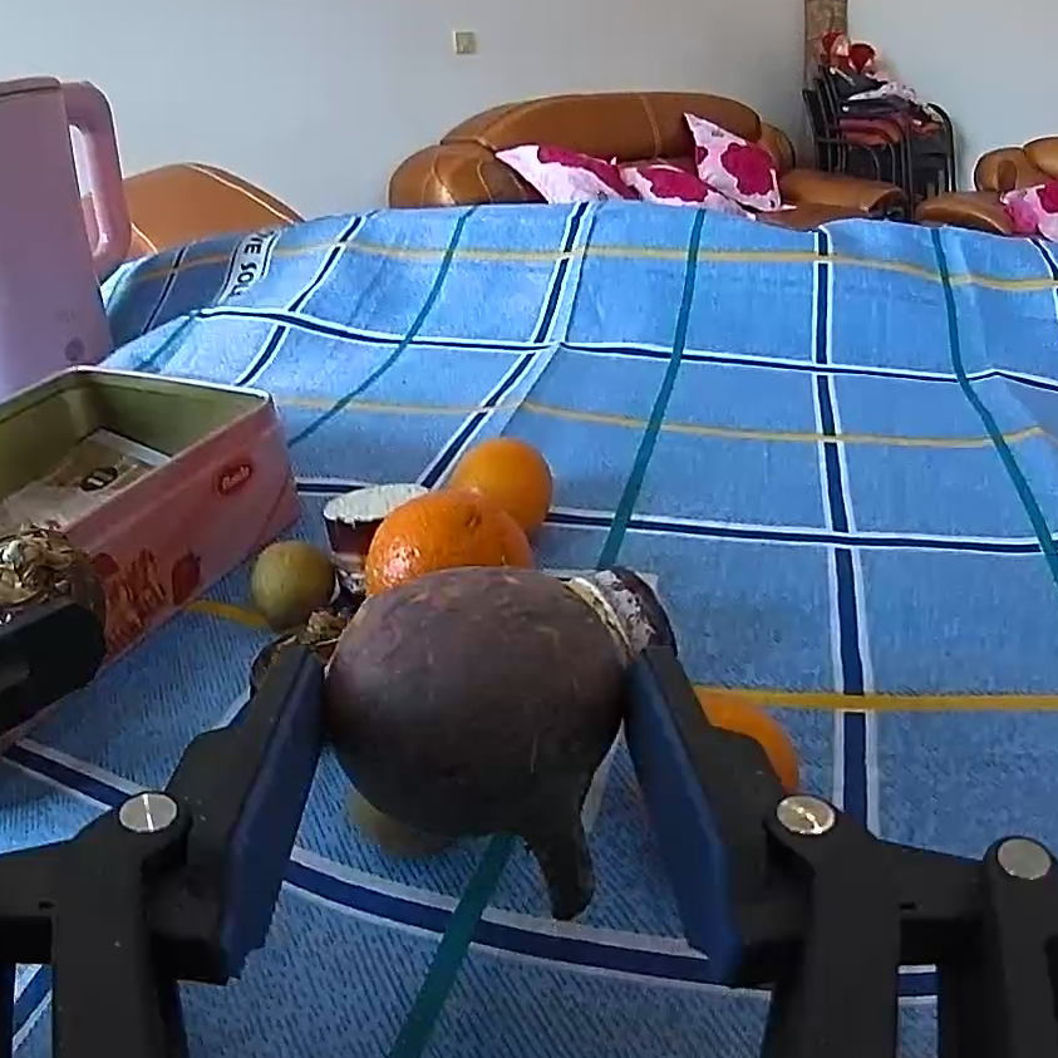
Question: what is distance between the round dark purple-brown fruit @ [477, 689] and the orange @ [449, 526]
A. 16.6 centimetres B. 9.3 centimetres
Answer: B

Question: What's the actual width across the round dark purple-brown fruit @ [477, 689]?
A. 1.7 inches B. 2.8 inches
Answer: A

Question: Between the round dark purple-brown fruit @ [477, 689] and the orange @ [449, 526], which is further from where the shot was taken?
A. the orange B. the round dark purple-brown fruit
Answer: A

